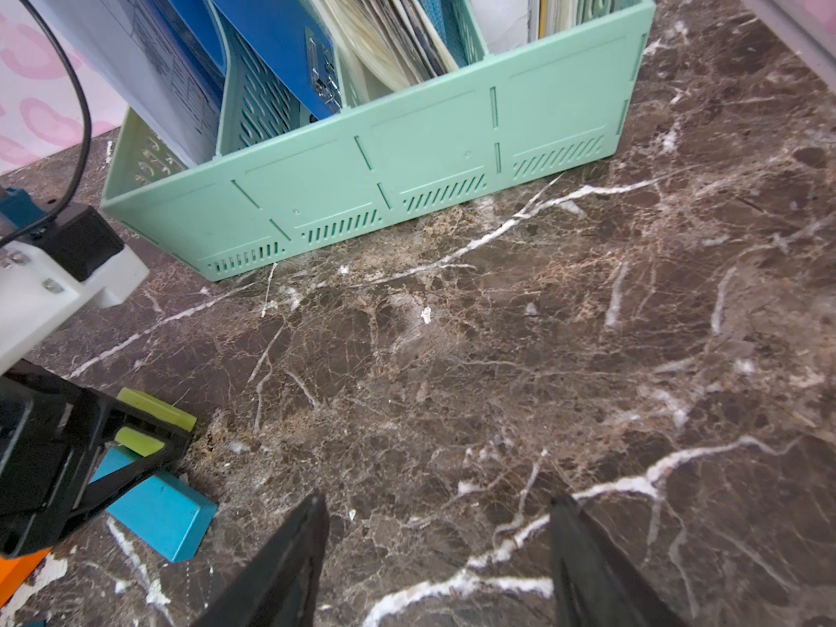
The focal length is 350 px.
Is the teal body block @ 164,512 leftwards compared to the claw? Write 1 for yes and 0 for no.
1

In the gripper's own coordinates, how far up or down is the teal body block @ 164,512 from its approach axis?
down 10.7 centimeters

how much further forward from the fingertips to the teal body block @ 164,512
7.5 centimeters

